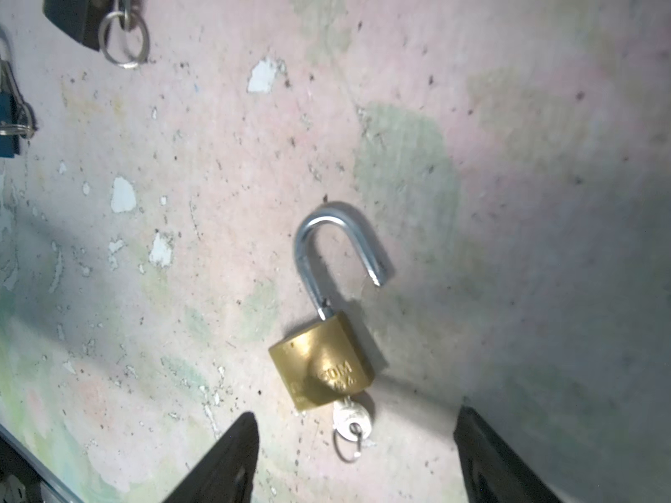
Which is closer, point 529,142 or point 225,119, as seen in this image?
point 529,142

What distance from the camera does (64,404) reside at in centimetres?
22.7

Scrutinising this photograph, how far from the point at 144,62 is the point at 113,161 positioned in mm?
49

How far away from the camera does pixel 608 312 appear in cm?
7.0

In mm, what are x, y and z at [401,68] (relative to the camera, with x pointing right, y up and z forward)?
(20, 52, 87)

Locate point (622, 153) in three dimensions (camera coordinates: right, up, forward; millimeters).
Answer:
(71, 23, 66)

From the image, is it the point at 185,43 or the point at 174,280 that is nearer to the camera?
the point at 185,43

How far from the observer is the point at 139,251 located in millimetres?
157

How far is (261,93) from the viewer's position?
0.360 feet

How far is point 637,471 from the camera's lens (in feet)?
0.234

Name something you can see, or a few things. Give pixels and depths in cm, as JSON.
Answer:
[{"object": "key", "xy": [348, 418], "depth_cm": 11.3}, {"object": "brass padlock", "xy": [323, 369], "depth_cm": 10.5}]

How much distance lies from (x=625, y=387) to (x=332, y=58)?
0.126 m

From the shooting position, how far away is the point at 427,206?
88mm

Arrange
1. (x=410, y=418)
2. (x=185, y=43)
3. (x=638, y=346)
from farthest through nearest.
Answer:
(x=185, y=43) → (x=410, y=418) → (x=638, y=346)

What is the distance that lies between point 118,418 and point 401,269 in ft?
0.713

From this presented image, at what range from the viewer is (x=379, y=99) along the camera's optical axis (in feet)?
0.298

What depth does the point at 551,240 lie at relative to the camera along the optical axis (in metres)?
0.075

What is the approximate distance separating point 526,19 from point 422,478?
140mm
